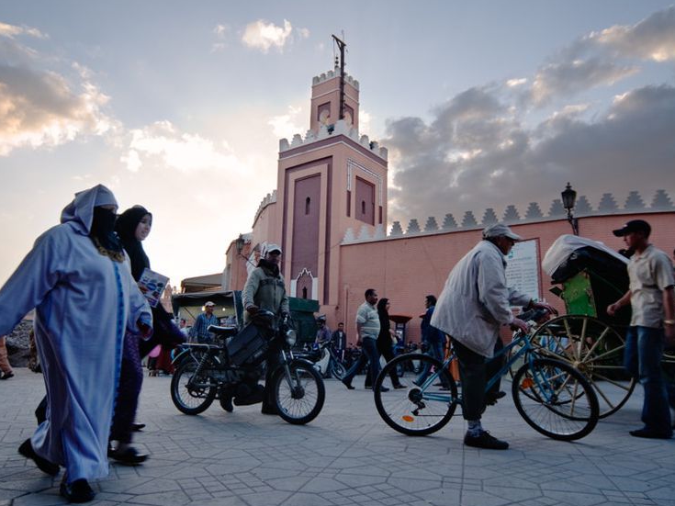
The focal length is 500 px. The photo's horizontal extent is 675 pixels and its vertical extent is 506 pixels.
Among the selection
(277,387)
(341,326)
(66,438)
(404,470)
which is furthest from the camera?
(341,326)

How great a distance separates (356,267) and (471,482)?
18692mm

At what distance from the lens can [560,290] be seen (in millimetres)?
6061

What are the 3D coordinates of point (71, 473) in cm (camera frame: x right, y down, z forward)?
(-124, 103, 235)

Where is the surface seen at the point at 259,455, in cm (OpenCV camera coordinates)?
(-52, 134, 334)

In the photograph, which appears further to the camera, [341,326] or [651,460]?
[341,326]

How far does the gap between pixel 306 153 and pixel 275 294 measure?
20.1 m

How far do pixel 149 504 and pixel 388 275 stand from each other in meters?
18.1

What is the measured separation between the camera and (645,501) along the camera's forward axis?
7.92ft

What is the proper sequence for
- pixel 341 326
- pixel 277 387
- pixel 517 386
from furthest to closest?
pixel 341 326 > pixel 277 387 > pixel 517 386

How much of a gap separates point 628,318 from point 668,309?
139cm

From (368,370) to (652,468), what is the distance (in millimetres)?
5873

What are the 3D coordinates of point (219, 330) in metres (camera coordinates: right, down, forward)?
(-1.28, 0.83, 5.46)

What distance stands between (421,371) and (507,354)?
2.36 ft

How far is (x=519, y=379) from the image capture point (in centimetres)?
395

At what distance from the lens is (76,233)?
281cm

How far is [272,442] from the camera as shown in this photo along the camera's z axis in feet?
12.6

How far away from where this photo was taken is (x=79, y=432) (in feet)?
8.12

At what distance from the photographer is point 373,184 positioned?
25.6 meters

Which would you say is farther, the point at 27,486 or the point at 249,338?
the point at 249,338

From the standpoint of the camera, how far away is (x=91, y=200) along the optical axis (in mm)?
2922

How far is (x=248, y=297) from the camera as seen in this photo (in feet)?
18.2

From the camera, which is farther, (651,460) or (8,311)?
(651,460)
